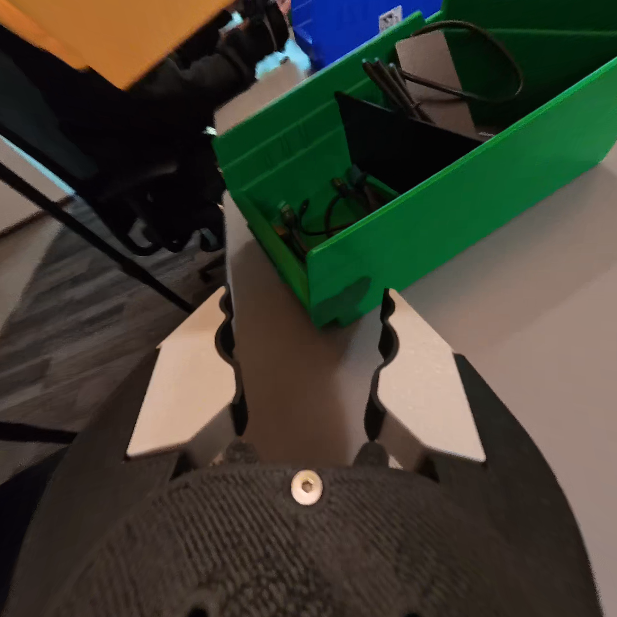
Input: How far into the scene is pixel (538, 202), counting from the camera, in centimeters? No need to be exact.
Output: 22 cm
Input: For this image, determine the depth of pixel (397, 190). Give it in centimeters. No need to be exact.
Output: 26 cm
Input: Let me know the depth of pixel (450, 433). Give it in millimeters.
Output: 63 mm
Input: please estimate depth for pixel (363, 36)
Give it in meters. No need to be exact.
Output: 0.48 m
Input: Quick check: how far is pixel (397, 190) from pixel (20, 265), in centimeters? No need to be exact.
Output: 368 cm
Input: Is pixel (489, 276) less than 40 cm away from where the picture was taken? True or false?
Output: true
